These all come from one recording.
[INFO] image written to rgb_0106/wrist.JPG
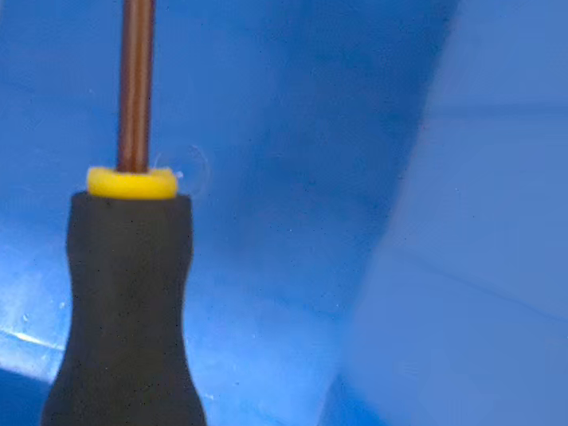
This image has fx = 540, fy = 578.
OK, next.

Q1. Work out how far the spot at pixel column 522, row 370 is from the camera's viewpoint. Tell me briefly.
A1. I'd say 12.5 cm.

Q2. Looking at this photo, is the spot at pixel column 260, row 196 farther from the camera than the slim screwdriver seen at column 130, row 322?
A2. Yes.

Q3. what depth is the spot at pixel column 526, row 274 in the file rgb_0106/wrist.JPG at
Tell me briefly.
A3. 13.1 cm, roughly.

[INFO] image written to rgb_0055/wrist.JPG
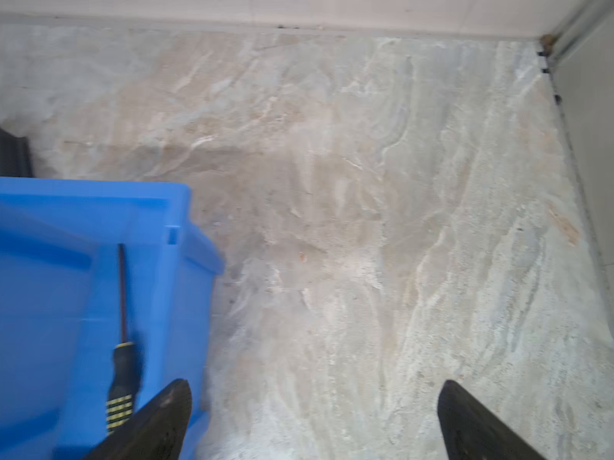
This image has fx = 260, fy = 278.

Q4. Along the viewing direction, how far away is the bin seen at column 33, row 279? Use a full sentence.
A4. The camera is 21.8 cm from the bin seen at column 33, row 279.

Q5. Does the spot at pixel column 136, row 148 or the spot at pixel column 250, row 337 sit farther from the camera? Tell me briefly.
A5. It's the spot at pixel column 136, row 148.

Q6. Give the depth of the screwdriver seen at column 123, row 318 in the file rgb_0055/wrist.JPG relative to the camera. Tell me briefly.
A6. The depth is 25.9 cm.

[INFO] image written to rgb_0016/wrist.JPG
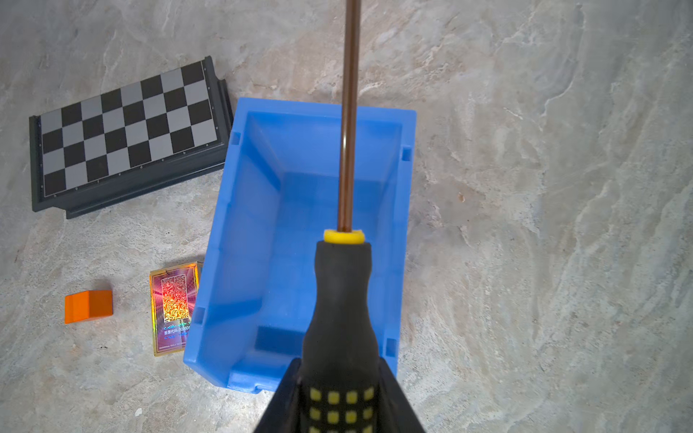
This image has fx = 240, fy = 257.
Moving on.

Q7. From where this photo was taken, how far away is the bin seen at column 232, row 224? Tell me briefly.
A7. Maybe 20.9 cm.

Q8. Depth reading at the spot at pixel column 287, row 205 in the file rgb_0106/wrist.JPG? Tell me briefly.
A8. Estimated at 16.8 cm.

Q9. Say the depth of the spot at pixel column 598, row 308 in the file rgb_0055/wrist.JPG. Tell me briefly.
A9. That's 27.6 cm.

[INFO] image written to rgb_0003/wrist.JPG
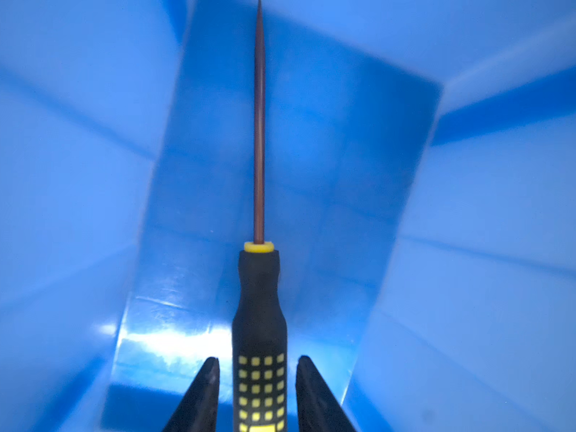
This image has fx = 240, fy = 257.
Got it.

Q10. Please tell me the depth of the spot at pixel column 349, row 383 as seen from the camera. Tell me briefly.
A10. Approximately 14.0 cm.

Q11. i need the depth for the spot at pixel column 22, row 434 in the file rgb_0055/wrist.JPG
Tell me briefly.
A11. About 20.4 cm.

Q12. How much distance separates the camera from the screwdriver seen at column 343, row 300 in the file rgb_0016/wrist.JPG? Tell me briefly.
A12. Estimated at 7.3 cm.

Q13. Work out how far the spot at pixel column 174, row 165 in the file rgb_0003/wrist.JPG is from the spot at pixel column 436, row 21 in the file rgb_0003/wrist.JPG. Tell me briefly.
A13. Estimated: 11.6 cm.

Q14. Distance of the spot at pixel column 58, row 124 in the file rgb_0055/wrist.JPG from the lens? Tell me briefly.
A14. Approximately 32.7 cm.

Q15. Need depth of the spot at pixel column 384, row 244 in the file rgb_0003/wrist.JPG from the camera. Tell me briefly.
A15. 13.6 cm, roughly.

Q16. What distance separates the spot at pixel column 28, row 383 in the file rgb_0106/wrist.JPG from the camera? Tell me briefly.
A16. Around 15.4 cm.

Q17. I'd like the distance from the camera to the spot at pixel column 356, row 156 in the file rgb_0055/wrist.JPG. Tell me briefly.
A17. About 32.0 cm.

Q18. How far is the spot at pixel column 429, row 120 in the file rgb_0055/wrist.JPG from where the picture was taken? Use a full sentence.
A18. The camera is 33.7 cm from the spot at pixel column 429, row 120 in the file rgb_0055/wrist.JPG.

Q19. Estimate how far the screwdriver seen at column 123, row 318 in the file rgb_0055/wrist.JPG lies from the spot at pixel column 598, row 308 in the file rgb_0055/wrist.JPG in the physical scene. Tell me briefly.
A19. Looks like 50.6 cm.

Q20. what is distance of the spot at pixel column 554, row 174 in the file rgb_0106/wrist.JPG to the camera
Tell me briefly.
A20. Roughly 13.1 cm from the viewpoint.

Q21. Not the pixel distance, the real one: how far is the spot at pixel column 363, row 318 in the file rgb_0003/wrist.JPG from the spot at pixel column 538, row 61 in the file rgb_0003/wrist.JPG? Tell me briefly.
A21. Looks like 11.9 cm.

